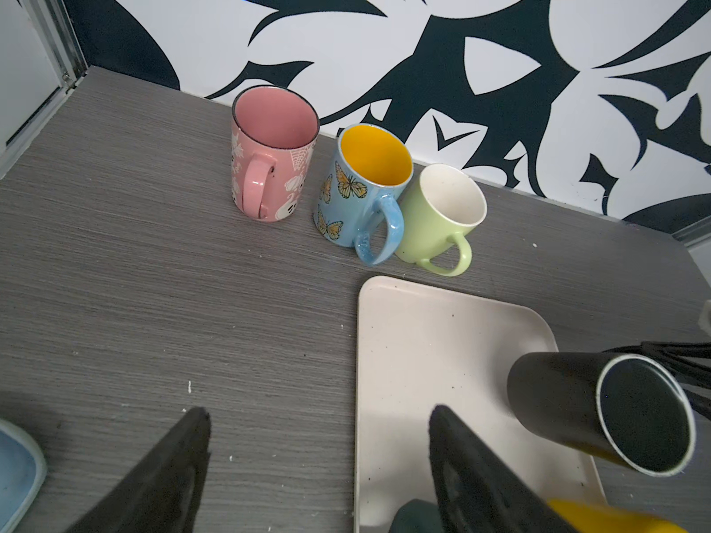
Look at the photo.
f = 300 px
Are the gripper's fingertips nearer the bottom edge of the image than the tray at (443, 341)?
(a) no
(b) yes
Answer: b
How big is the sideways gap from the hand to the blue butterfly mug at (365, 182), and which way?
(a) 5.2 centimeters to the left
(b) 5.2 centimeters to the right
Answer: b
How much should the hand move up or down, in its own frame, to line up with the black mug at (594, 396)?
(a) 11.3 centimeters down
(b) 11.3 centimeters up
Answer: a
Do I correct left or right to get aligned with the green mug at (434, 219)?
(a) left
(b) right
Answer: b
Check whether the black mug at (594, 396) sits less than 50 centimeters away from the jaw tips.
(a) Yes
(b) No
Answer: a
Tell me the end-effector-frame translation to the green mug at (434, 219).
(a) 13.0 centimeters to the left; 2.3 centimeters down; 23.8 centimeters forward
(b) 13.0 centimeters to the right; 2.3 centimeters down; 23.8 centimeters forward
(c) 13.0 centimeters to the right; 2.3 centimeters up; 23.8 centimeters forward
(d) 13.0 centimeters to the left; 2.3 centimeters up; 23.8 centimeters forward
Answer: b
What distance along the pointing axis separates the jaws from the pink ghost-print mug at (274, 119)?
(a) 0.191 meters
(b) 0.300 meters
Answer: b
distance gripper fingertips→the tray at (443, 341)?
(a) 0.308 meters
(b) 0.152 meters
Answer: a
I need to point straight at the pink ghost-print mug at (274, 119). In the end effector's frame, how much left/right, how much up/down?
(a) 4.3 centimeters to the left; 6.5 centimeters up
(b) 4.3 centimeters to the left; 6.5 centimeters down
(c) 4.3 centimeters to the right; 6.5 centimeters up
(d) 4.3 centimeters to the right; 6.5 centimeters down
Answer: a
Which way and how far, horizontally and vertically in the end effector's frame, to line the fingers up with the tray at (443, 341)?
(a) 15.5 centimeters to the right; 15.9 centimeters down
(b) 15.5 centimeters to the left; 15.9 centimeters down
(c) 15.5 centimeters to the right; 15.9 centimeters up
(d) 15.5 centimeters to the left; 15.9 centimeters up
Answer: a
